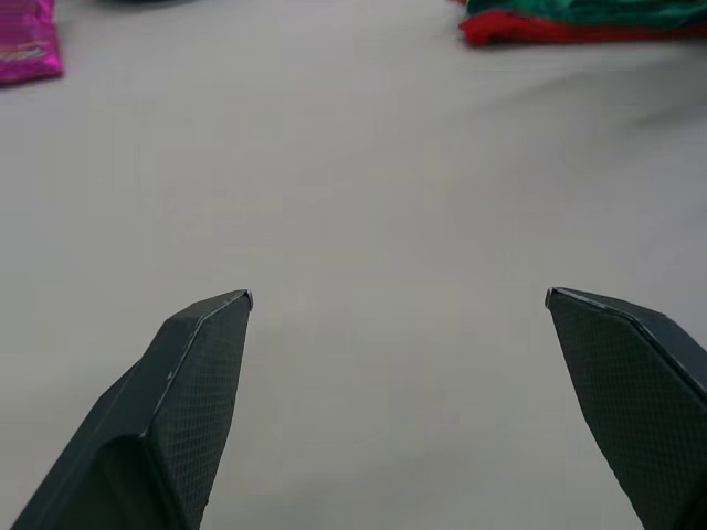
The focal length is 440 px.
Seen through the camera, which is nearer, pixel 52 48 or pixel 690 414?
pixel 690 414

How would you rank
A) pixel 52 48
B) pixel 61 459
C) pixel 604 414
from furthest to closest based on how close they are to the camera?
pixel 52 48 → pixel 604 414 → pixel 61 459

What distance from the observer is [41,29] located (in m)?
0.423

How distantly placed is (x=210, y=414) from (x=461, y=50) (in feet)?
1.298

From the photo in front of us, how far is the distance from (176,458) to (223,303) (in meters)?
0.032

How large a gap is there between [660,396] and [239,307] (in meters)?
0.077

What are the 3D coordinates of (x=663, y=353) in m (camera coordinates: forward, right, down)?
(0.066, 0.048, 0.014)

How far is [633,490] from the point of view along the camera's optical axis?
0.233ft

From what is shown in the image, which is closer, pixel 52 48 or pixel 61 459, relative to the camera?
pixel 61 459

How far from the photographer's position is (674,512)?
0.063 m

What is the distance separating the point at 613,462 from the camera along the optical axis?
7.7cm

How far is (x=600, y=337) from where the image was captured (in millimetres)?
80

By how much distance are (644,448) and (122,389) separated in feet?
0.266

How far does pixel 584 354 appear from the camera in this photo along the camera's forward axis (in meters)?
0.085

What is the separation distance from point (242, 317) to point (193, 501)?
38 mm

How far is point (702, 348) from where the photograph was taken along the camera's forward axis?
6.7cm

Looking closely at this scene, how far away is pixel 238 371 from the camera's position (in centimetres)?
8.9

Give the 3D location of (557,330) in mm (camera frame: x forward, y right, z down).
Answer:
(96, 46, 15)

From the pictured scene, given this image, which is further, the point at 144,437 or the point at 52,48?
the point at 52,48

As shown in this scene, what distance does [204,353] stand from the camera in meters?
0.072

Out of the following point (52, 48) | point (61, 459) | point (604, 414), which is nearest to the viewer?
point (61, 459)

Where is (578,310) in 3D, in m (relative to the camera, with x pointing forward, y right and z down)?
(0.087, 0.046, 0.010)
